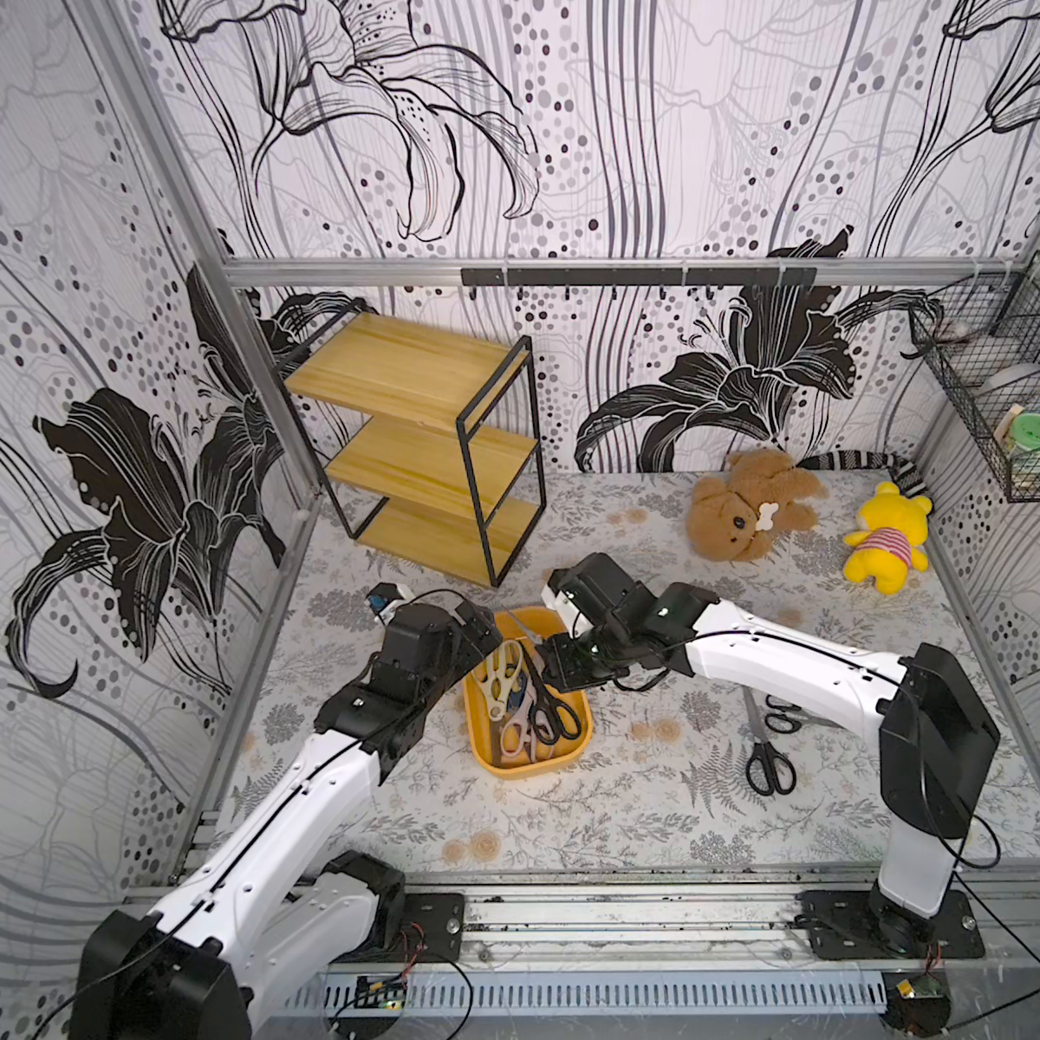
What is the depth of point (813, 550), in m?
1.120
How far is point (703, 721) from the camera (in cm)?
92.3
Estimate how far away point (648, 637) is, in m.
0.608
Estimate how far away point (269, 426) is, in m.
1.121
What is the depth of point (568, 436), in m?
1.211
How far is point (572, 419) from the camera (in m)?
1.183
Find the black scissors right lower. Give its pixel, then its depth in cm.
(768, 770), 87.3 cm
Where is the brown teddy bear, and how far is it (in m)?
(735, 517), 1.033 m
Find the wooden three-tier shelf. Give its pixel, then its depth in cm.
(415, 428), 81.3 cm
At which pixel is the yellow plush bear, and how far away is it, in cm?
(895, 526), 105.1 cm
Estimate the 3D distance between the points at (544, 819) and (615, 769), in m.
0.116
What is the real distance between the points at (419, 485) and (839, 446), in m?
0.801
